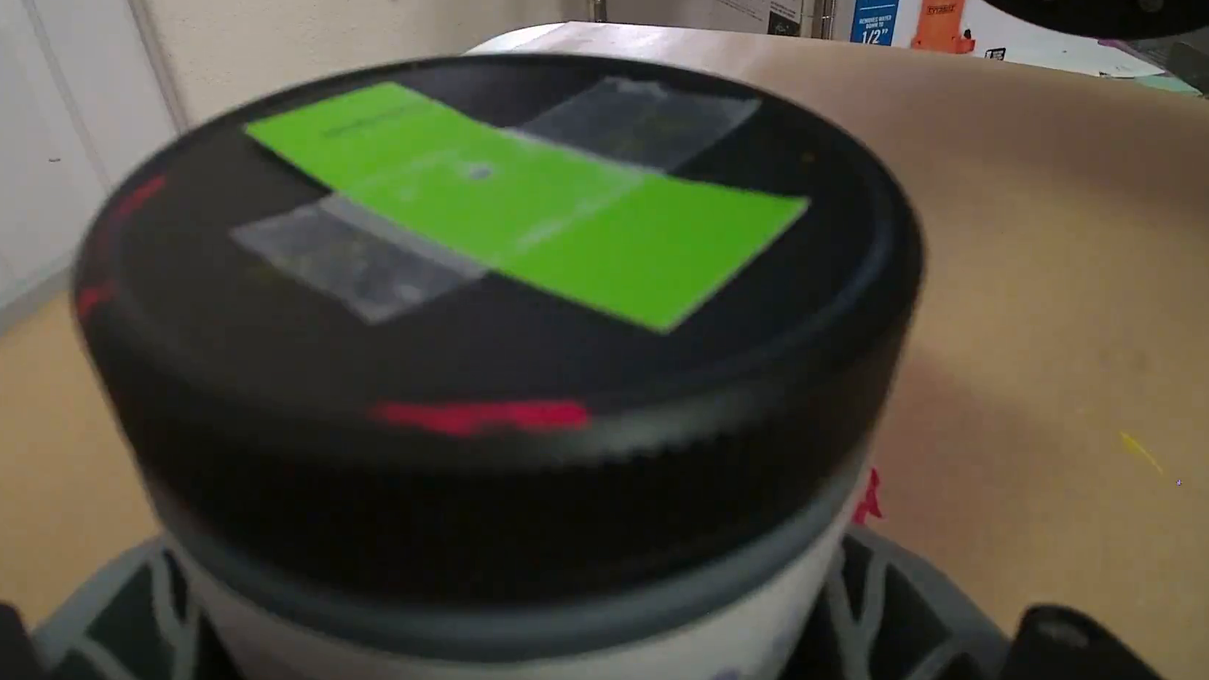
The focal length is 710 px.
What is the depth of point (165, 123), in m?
0.880
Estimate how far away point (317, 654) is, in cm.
5.7
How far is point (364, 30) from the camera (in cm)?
86.1
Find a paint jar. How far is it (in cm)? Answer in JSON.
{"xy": [343, 362], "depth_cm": 4.8}
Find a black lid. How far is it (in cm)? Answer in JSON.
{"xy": [499, 443], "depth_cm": 4.3}
